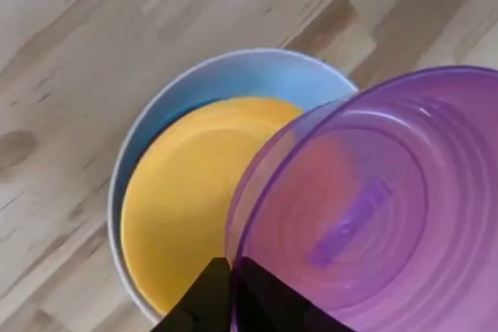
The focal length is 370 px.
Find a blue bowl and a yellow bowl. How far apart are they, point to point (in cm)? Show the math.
Blue bowl: pixel (278, 74), depth: about 18.8 cm
Yellow bowl: pixel (197, 159), depth: about 18.6 cm
Gap across the image: about 6.0 cm
Depth gap = 18.8 - 18.6 = 0.2 cm
Straight-line distance = sqrt(gap across the image^2 + depth gap^2) = sqrt(6.0^2 + 0.2^2) = 6.0 cm
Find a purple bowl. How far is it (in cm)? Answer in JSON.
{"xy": [396, 207], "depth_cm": 15.3}
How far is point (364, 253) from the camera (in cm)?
15.4
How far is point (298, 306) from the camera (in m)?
0.073
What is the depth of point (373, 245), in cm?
15.4
